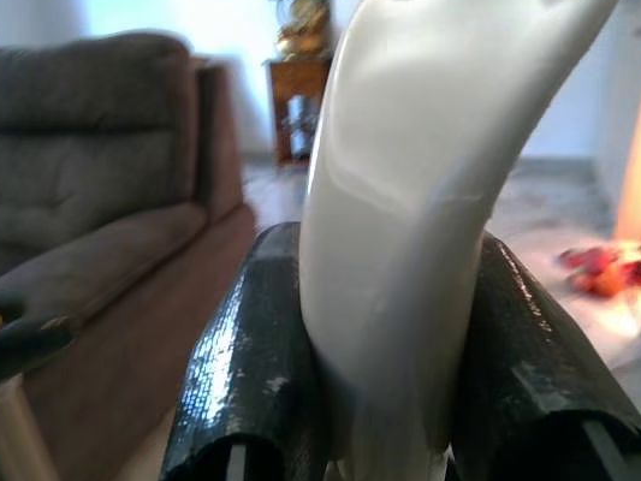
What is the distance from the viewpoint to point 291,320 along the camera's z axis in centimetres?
6.6

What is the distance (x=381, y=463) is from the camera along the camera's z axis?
0.228ft

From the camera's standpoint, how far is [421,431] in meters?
0.067

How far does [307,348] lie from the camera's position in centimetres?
6.5

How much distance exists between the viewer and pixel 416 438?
6.7cm

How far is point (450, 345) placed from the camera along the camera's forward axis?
0.209ft

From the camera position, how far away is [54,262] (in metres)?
0.919

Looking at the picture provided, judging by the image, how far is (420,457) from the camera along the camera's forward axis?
0.226 ft
